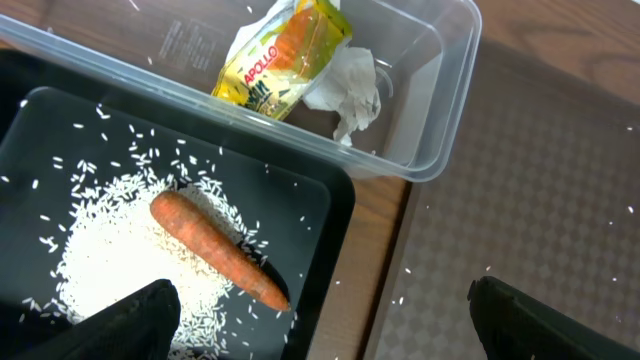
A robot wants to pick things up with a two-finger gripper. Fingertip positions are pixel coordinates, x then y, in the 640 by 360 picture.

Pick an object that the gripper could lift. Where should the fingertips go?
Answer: [[204, 277], [247, 233]]

